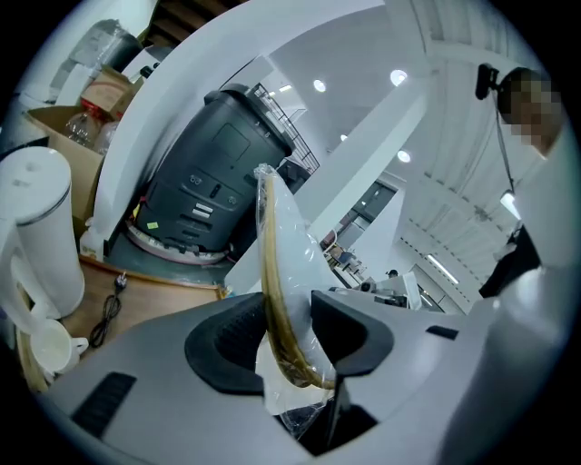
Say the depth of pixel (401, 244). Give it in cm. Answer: approx. 446.6 centimetres
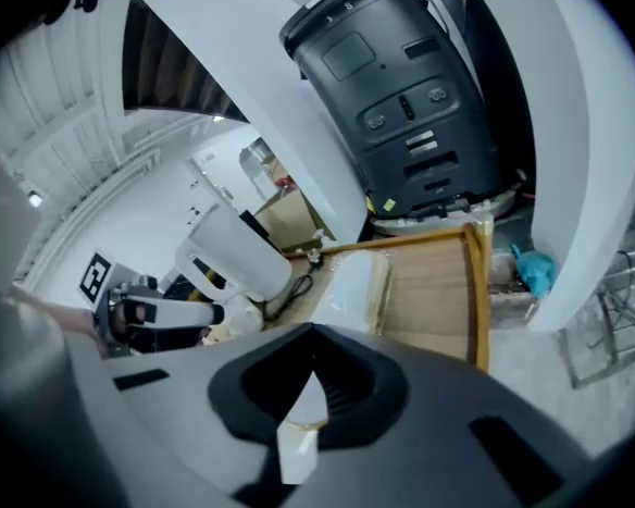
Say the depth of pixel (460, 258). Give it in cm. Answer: approx. 18.2 centimetres
